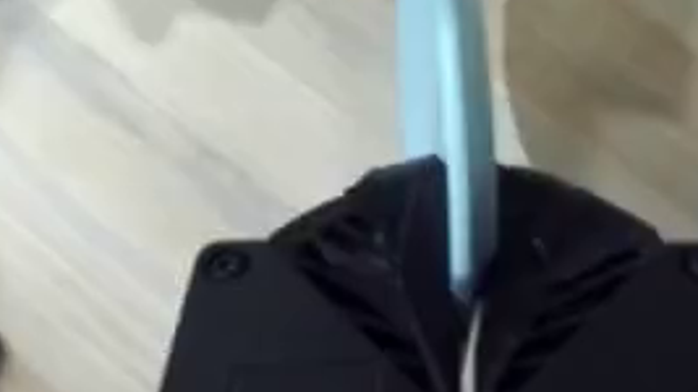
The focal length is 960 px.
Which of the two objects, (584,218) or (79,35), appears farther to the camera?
(79,35)

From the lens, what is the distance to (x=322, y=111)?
0.355 metres

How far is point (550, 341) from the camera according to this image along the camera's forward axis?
13.2 centimetres

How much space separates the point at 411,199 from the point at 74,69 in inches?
10.93

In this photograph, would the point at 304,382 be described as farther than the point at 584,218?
No

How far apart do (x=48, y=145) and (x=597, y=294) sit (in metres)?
0.332

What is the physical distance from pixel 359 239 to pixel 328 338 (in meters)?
0.027

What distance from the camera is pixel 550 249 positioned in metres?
0.153

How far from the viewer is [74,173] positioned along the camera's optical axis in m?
0.422

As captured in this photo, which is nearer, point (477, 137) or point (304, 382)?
point (304, 382)

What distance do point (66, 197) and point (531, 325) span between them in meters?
0.326

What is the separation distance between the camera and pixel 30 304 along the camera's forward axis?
17.89 inches

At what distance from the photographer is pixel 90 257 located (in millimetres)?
430

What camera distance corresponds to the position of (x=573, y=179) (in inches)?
12.42

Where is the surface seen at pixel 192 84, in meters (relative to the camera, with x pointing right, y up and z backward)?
(-0.060, 0.044, -0.381)

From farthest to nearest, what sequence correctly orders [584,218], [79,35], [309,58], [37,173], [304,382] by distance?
[37,173], [79,35], [309,58], [584,218], [304,382]

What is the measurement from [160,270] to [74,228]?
47mm

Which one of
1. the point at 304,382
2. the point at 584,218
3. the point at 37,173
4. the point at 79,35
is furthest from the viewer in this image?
the point at 37,173

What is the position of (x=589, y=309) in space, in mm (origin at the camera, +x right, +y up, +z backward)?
(34, -16, -136)

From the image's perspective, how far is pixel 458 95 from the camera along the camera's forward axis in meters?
0.171

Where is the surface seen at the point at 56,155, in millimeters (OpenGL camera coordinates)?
(-123, 18, -425)

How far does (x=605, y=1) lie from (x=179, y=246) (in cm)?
20.4

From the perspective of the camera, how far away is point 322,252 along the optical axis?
156mm
